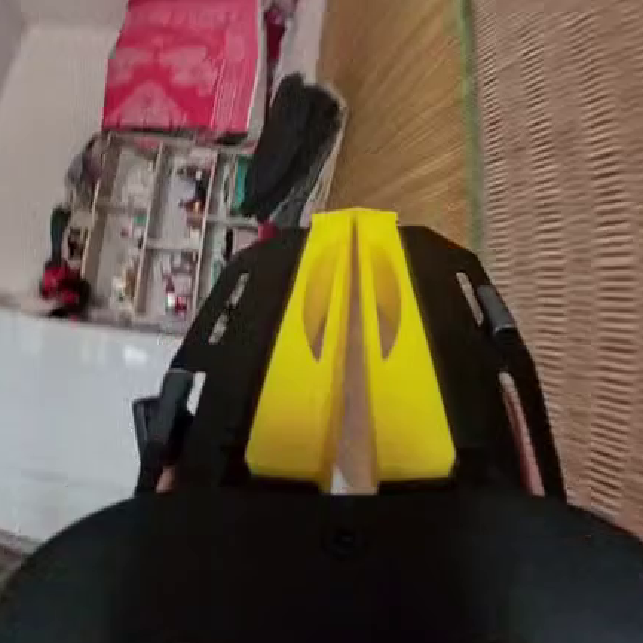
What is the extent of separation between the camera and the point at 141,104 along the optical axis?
2116mm

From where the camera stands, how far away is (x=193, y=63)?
205.3cm

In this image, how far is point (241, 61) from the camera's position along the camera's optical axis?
6.737 feet

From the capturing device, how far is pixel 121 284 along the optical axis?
2.544 metres

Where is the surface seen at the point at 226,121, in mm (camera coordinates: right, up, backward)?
(-561, 1100, -2143)

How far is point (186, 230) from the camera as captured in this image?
256.3 centimetres

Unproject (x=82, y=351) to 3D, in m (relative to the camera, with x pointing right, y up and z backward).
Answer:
(-1.295, -0.215, -2.125)

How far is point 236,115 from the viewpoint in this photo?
7.007 feet

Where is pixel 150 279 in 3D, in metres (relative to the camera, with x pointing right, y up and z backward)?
(-1.100, 0.230, -2.590)

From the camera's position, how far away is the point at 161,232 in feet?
8.425

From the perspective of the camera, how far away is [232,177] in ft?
8.154

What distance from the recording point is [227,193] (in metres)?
2.510

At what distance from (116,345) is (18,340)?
2.012ft
